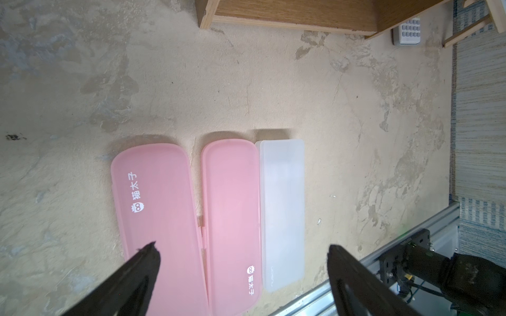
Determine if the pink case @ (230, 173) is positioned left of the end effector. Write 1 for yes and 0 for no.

1

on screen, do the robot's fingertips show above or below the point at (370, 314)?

The robot's fingertips appear above the point at (370, 314) in the picture.

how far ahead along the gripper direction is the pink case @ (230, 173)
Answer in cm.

The pink case @ (230, 173) is 12.4 cm ahead.

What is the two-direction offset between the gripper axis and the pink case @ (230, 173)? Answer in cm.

You'd move 1.9 cm left and 3.2 cm down.

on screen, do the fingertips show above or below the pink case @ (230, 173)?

The fingertips appear below the pink case @ (230, 173) in the image.

